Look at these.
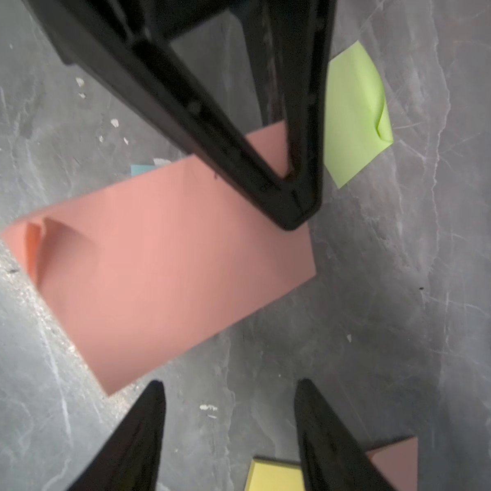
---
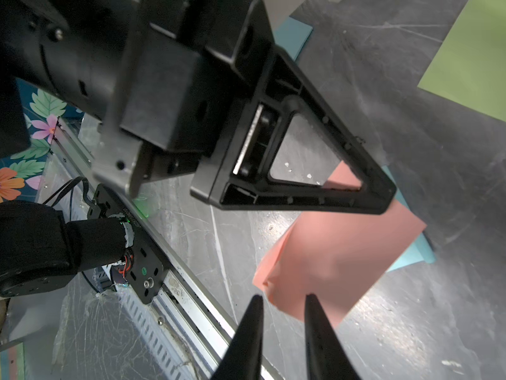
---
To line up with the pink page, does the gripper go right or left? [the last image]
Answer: Right
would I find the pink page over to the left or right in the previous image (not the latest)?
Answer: Left
